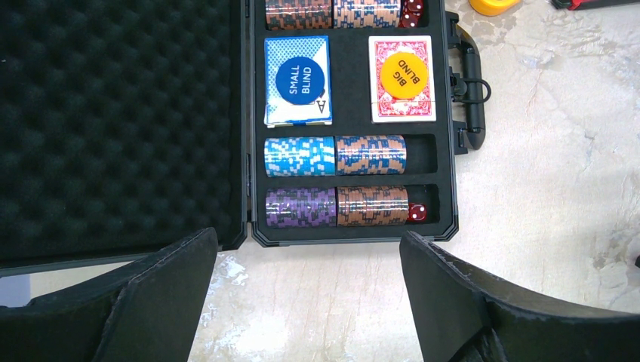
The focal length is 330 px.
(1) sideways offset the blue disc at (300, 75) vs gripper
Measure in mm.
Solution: 16 mm to the left
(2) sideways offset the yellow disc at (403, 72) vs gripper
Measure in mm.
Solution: 88 mm to the right
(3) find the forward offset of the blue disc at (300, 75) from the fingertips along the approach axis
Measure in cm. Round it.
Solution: 22 cm
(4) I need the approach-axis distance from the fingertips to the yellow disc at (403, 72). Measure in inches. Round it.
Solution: 9 in
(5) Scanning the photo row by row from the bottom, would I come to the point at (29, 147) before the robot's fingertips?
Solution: no
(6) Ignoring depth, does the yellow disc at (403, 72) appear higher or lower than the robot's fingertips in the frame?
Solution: higher
